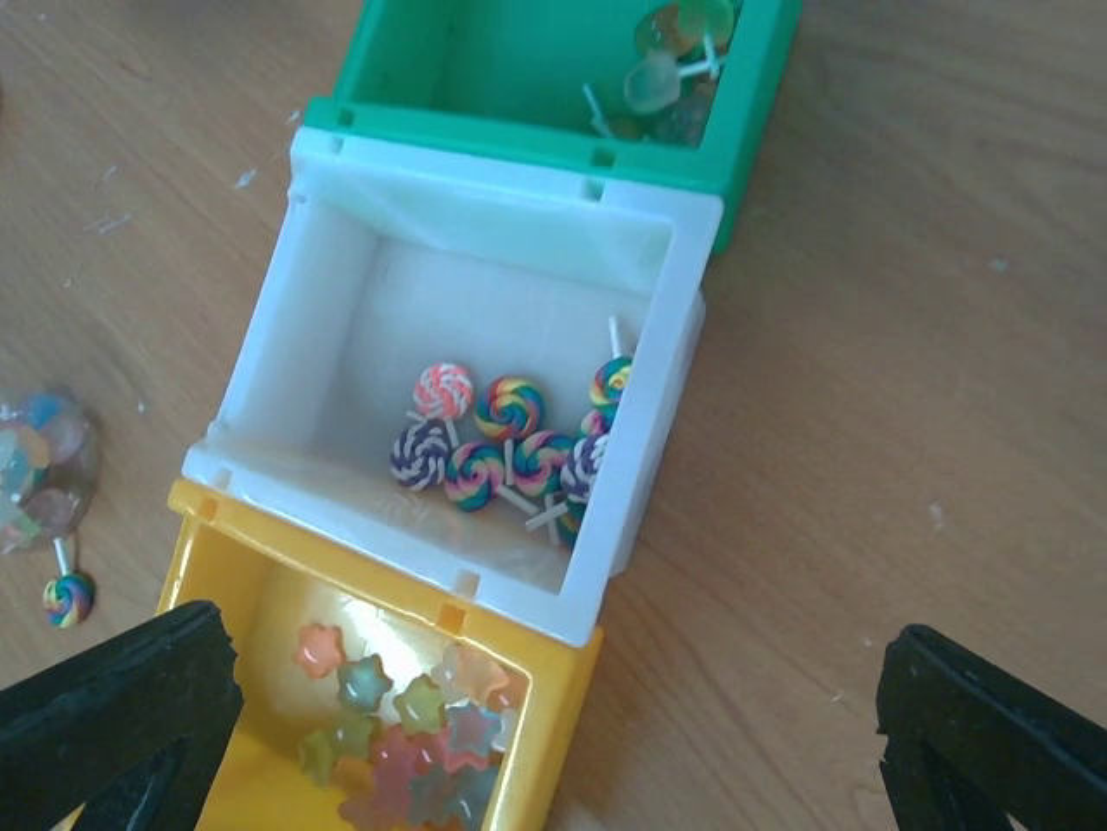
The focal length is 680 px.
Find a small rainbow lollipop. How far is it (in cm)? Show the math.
Position in the image: (474, 468)
Endpoints: (490, 502), (493, 445)
Span in the image = sqrt((493 - 490)**2 + (502 - 445)**2) = 57 px
True span ~ 2.2 cm
Distance = focal length * true span / span in the image = 680 * 2.2 / 57 = 26.2 cm
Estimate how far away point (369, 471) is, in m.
0.280
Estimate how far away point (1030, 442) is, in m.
0.209
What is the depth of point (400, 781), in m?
0.245
